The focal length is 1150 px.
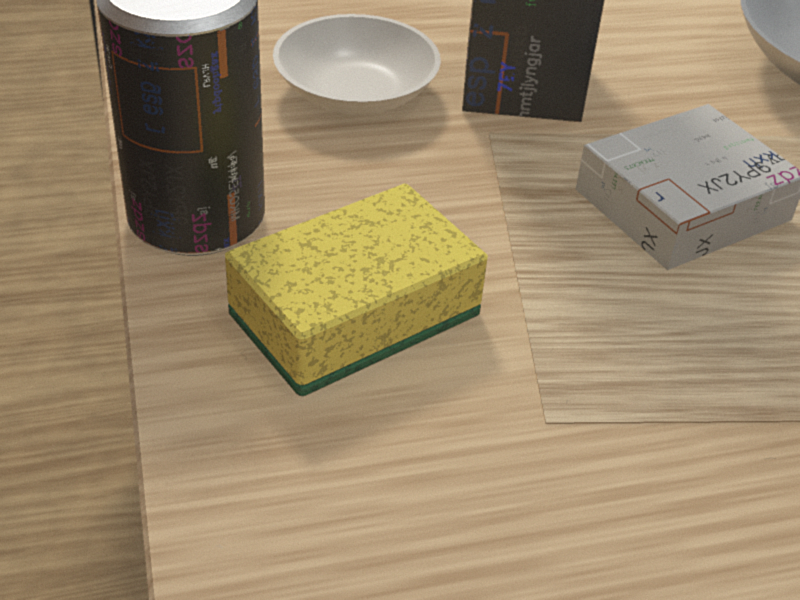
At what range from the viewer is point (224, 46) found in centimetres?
46.4

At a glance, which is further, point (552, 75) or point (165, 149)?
point (552, 75)

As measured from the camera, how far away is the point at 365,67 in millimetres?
657

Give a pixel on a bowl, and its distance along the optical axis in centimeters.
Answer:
[356, 62], 66.0 centimeters

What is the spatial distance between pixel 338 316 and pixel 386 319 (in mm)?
25

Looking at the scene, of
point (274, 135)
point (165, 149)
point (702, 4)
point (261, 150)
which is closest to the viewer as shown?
point (165, 149)

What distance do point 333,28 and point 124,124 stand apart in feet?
0.665

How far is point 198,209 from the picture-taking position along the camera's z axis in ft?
1.677

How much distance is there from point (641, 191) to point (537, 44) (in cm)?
11.2

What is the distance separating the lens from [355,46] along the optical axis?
66.2 centimetres

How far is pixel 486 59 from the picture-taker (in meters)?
0.612

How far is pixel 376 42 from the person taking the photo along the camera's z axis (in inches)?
26.05

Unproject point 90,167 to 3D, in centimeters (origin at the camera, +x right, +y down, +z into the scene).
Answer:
(-46.9, -20.1, 173.6)

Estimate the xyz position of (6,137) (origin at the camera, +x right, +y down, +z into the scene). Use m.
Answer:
(-0.612, -0.253, 1.782)

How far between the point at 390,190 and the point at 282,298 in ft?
0.284

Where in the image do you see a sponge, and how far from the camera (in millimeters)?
[354,286], 470 millimeters

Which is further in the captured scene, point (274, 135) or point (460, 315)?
point (274, 135)

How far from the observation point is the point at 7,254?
158.0 cm

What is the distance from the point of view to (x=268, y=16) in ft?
2.305
